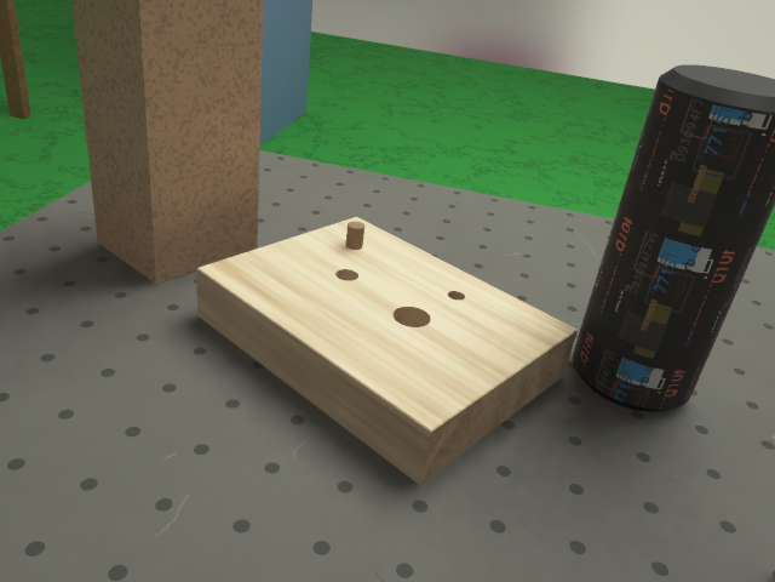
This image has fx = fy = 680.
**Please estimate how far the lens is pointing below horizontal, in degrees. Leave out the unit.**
30

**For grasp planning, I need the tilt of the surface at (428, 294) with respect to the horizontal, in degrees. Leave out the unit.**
0

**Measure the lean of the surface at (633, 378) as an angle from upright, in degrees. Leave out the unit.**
0

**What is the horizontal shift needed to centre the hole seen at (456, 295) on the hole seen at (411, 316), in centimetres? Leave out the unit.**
3

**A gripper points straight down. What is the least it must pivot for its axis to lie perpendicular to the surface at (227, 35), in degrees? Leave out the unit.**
90

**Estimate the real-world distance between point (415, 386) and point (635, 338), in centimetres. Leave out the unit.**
9

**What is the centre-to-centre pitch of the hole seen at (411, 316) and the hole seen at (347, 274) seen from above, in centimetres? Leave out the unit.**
4

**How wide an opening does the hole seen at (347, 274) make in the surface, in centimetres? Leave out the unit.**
1

